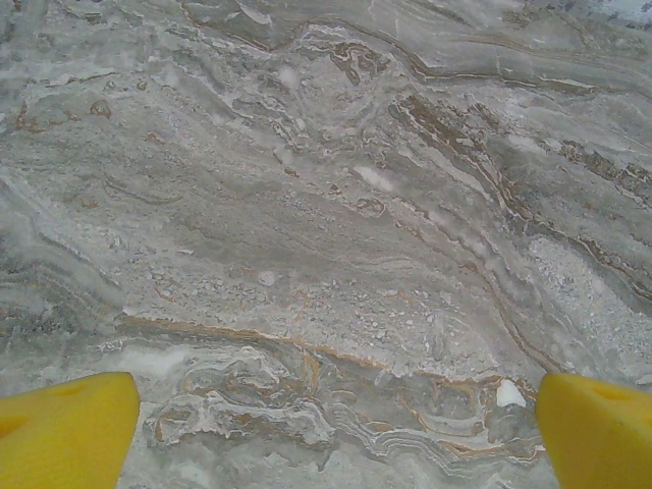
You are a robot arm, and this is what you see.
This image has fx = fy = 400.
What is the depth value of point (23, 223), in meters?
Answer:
0.238 m
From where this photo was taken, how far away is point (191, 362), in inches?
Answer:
9.1 in
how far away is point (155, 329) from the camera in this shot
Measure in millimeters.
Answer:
233 mm
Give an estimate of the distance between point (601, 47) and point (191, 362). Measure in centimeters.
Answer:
52.9 cm
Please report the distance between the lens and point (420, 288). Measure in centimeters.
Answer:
28.2 cm
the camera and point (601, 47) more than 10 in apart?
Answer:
yes
